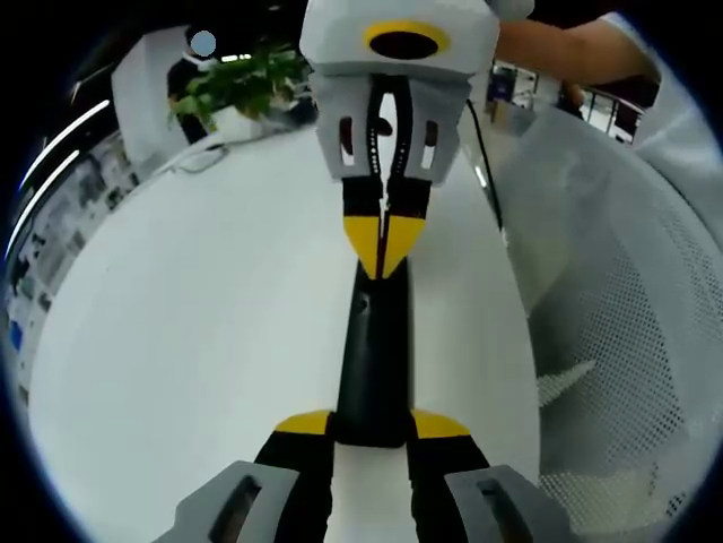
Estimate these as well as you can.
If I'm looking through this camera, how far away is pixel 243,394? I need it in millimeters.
About 132 millimeters from the camera.
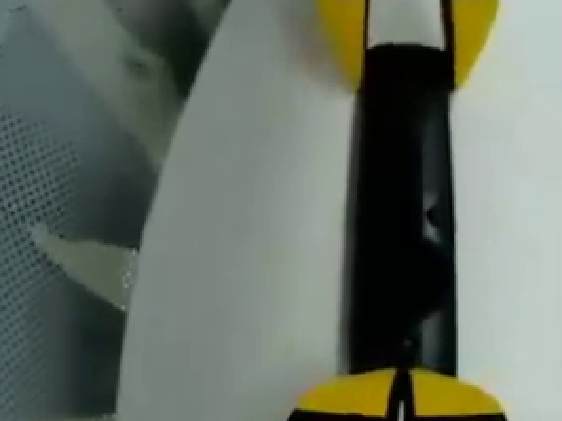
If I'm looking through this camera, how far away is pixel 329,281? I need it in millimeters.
About 157 millimeters from the camera.
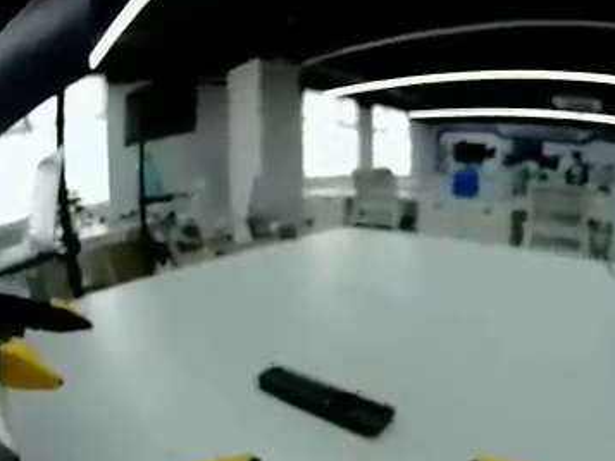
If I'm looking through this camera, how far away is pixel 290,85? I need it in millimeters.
About 4221 millimeters from the camera.
